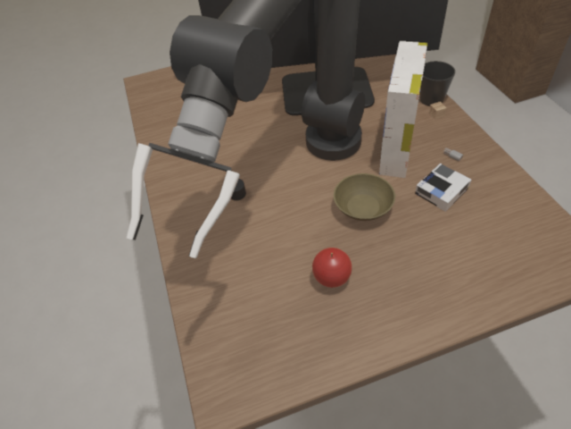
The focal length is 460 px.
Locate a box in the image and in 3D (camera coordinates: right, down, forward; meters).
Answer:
[401,108], at (0.209, -0.190, 0.828)

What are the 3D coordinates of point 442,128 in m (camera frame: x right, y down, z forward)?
(0.357, -0.195, 1.044)

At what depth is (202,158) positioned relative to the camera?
0.601 meters

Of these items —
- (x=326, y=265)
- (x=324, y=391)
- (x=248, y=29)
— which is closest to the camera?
(x=248, y=29)

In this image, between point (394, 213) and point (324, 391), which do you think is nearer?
point (324, 391)

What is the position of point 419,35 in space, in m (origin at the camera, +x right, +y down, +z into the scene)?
(0.310, -0.413, 1.063)

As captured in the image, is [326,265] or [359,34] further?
[359,34]

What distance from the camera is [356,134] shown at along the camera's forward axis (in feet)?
3.283

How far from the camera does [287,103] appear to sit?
3.720ft

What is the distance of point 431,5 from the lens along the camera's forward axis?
101.2 centimetres

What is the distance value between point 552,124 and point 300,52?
4.929ft

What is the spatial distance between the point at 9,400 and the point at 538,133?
7.377 feet

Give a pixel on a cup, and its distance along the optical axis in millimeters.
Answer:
(434, 87), 1045 millimeters

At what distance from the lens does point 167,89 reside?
1.231m

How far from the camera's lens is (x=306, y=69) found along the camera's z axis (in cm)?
124.1

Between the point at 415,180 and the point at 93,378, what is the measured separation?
3.836ft

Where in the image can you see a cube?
(437, 110)

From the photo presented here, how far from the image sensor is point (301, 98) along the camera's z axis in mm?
1141

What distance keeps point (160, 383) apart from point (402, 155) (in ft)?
3.379

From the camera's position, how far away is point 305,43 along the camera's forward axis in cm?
105.9
